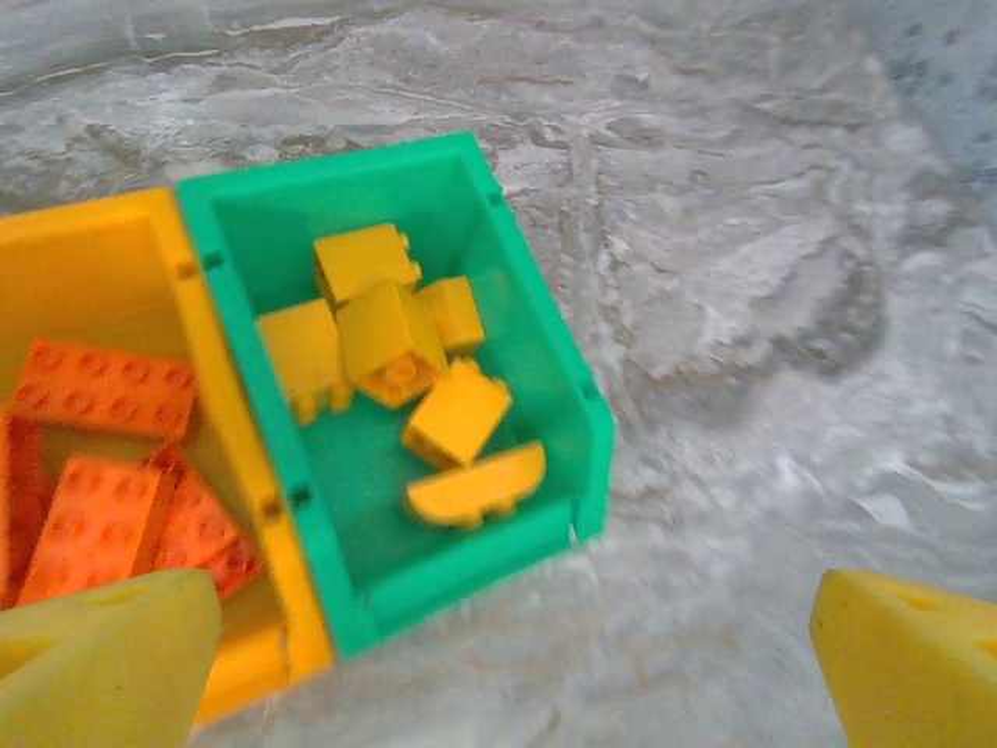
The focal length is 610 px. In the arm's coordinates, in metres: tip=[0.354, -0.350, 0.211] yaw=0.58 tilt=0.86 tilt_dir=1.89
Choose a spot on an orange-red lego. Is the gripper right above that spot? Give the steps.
Orange-red lego: pixel (70, 385)
Where the gripper would land: (399, 610)
Error right in the picture ≈ -0.132 m
Error up in the picture ≈ 0.081 m
Picture right, in the arm's axes = (cos(yaw), sin(yaw)) = (cos(0.58), sin(0.58)) = (0.836, 0.548)
Picture up, in the arm's axes = (-sin(yaw), cos(yaw)) = (-0.548, 0.836)
Move = error right × picture right + error up × picture up = -0.132 × (0.836, 0.548) + 0.081 × (-0.548, 0.836) = (-0.155, -0.005) m
New position = tip + move = (0.354, -0.350) + (-0.155, -0.005) = (0.199, -0.355) m
Length of the move = √((-0.155)² + (-0.005)²) = 0.155 m
Lined up (within 0.02 m)? 0.155 ≥ 0.02, so no
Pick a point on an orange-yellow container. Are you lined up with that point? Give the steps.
Orange-yellow container: pixel (102, 271)
Where the gripper would land: (399, 610)
Error right in the picture ≈ -0.120 m
Error up in the picture ≈ 0.116 m
Picture right, in the arm's axes = (cos(yaw), sin(yaw)) = (cos(0.58), sin(0.58)) = (0.836, 0.548)
Picture up, in the arm's axes = (-sin(yaw), cos(yaw)) = (-0.548, 0.836)
Move = error right × picture right + error up × picture up = -0.120 × (0.836, 0.548) + 0.116 × (-0.548, 0.836) = (-0.164, 0.031) m
New position = tip + move = (0.354, -0.350) + (-0.164, 0.031) = (0.190, -0.319) m
Length of the move = √((-0.164)² + 0.031²) = 0.167 m
Lined up (within 0.02 m)? 0.167 ≥ 0.02, so no
